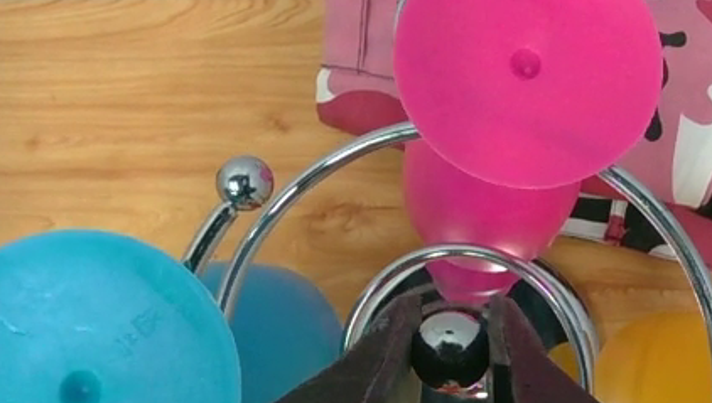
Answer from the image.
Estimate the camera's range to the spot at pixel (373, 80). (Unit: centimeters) Around 41.8 centimeters.
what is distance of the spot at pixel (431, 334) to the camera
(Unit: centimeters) Around 12.6 centimeters.
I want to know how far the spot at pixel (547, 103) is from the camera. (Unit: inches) Around 7.7 inches.
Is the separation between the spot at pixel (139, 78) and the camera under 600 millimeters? Yep.
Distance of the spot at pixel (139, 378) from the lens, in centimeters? Around 16.8 centimeters.
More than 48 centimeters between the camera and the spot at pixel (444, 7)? Nope.
